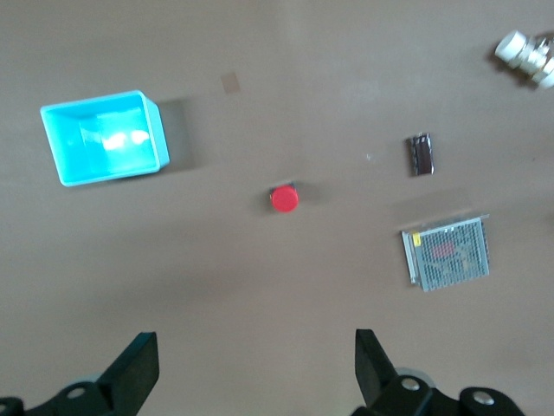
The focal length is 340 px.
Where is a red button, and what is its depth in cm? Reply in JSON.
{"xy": [285, 198], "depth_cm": 47.9}
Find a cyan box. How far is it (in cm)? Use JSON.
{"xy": [161, 146], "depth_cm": 50.4}
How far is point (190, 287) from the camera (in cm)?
57.8
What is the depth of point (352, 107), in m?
0.524
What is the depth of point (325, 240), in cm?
56.5
